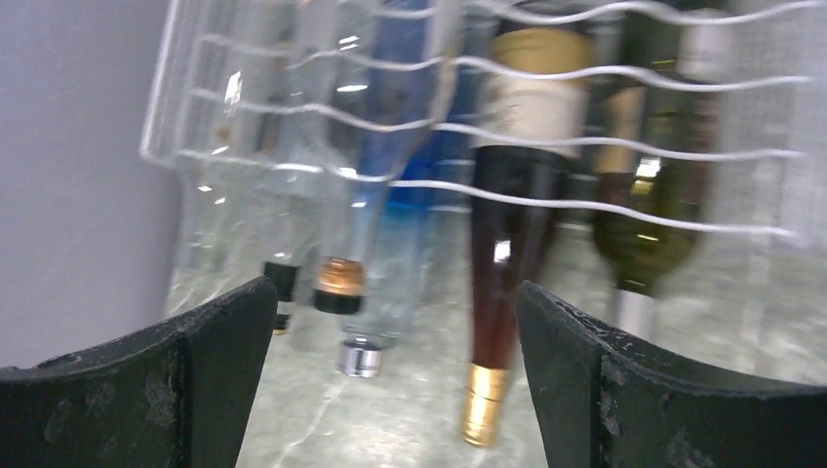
- Going 120 millimeters along the direction the fingers point: short of the bottle at (532, 109) still?
- yes
- How far off is the rack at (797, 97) from whoever took this picture?
- 329 millimeters
- In the left-right direction, how far is the rack from the fingers?
- right by 308 millimeters
- Give me the side offset to the bottle at (532, 109), measured from the fingertips.
- right by 86 millimeters
